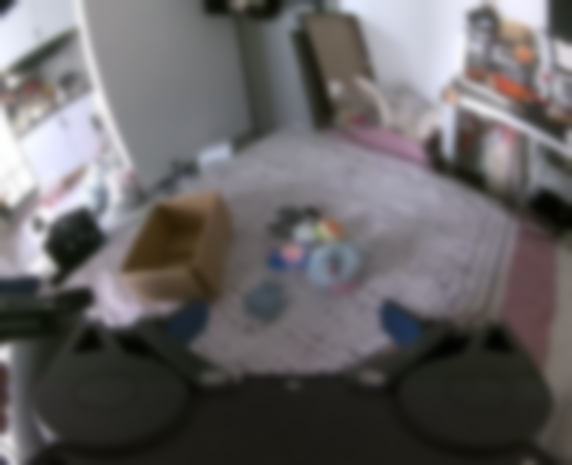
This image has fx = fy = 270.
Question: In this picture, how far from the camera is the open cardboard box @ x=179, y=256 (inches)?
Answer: 19.9

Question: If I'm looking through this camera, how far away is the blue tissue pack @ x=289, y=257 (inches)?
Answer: 17.1

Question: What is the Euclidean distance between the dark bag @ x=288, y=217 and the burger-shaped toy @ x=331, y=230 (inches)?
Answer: 3.3

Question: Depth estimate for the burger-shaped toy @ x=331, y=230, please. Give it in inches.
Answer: 18.0

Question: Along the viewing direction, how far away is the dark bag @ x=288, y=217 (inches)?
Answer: 19.1

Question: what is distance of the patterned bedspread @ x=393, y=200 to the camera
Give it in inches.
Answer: 21.4

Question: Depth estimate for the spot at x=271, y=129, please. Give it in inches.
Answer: 68.2

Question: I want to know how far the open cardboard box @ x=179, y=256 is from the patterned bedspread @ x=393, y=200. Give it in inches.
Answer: 18.2

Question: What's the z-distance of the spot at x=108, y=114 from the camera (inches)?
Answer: 42.5

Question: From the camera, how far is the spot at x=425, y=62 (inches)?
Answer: 31.2

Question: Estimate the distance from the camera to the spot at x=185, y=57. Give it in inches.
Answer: 47.1

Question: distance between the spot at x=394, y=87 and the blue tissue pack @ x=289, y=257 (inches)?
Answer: 38.2

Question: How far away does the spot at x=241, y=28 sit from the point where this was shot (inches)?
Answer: 50.5

